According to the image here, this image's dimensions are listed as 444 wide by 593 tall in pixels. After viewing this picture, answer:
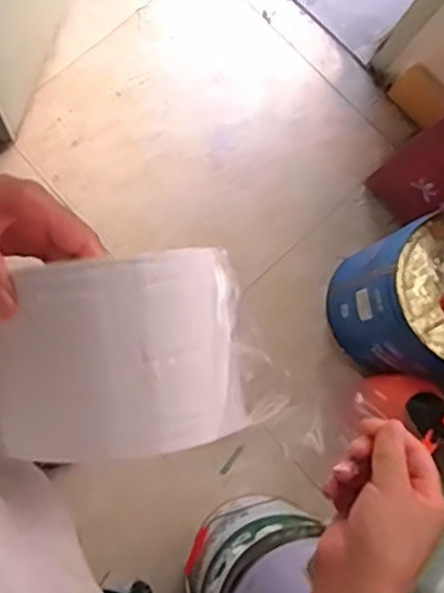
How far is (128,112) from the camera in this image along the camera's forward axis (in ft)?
4.21

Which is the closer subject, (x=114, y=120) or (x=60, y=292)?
(x=60, y=292)

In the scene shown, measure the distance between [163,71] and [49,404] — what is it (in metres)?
1.11

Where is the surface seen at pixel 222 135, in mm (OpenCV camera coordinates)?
(-3, -338, 1318)

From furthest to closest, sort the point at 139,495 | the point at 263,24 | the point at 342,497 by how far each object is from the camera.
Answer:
the point at 263,24 → the point at 139,495 → the point at 342,497

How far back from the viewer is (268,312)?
1.30 meters

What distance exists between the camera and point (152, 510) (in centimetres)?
120.9

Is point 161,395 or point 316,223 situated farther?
point 316,223

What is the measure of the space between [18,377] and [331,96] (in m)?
1.19

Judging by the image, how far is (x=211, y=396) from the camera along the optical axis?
0.33 m

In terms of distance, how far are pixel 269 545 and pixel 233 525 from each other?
18.8 cm

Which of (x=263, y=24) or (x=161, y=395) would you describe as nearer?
(x=161, y=395)

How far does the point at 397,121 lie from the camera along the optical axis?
1383 millimetres

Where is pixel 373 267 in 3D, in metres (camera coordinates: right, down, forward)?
(0.245, -0.054, 1.117)

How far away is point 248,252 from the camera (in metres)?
1.32

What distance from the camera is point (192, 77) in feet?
4.29

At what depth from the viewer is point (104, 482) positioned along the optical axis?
119.1 centimetres

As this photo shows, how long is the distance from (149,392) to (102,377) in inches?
0.93

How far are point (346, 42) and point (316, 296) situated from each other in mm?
552

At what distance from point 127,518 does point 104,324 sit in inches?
38.35

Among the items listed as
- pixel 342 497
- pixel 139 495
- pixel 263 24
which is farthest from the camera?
pixel 263 24

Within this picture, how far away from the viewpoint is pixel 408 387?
1.13m

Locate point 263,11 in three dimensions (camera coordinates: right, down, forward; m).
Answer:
(0.089, -0.620, 1.357)
